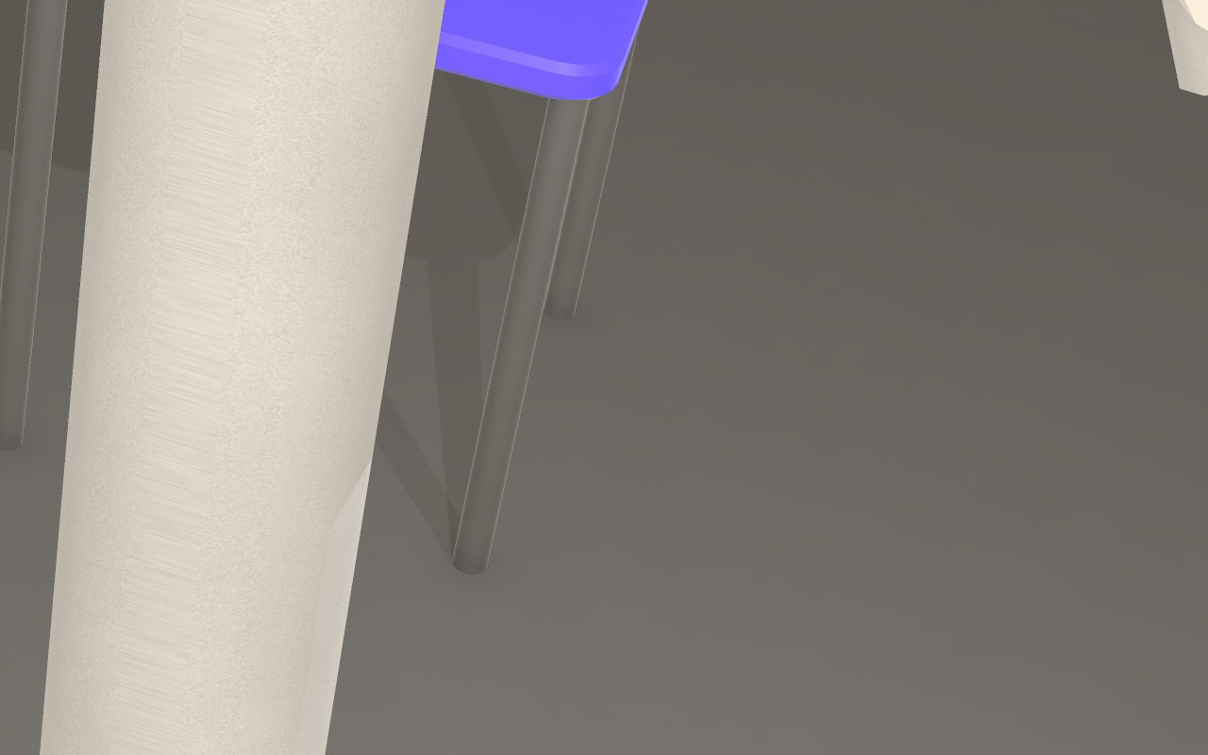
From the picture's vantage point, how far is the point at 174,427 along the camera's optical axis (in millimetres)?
687

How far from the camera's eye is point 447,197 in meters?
2.805

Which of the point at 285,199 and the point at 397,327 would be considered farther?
the point at 397,327

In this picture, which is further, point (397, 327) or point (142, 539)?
point (397, 327)

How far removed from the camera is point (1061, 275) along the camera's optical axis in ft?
9.522

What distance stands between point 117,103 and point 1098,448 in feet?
6.866

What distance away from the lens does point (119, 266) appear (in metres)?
0.674

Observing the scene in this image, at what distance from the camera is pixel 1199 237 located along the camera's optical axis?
9.885ft

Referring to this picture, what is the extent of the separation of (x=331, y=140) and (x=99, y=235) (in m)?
0.067

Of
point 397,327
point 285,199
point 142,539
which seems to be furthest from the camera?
point 397,327

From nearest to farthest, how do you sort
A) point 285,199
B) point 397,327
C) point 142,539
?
point 285,199, point 142,539, point 397,327

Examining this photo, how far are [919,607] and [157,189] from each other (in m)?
1.831

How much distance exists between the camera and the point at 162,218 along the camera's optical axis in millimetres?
658

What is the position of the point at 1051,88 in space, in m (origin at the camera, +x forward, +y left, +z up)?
(3.211, -0.475, 0.307)

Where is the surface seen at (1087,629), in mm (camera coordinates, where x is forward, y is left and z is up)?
(2456, -392, -205)

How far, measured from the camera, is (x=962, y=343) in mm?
2769

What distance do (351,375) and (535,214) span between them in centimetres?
148.8

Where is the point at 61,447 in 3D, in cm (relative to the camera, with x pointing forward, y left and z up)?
(239.4, 42.9, -5.6)

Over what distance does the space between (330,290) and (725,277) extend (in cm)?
212.1

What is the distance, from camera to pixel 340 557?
28.80 inches

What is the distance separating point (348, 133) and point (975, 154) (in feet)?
8.070

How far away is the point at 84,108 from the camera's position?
110.65 inches
